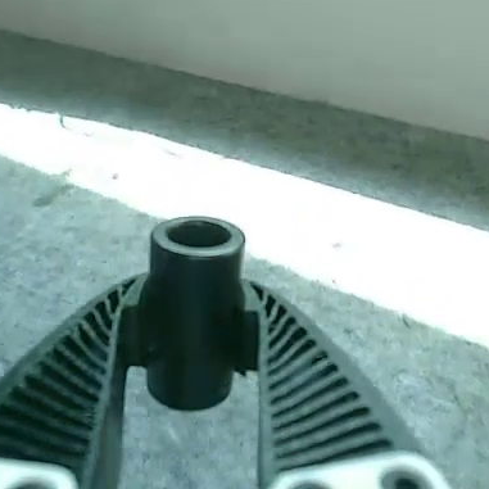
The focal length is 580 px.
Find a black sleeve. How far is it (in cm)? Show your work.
Location: (193, 303)
Edges: (190, 217), (195, 409)
Size in the image = √((195 − 190)² + (409 − 217)²) = 192 px
Physical size ≈ 3.9 cm
Depth = focal length × physical size / size in the image = 580 × 3.9 / 192 = 11.8 cm
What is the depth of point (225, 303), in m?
0.112
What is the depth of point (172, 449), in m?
0.234
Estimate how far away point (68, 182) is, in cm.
39.5
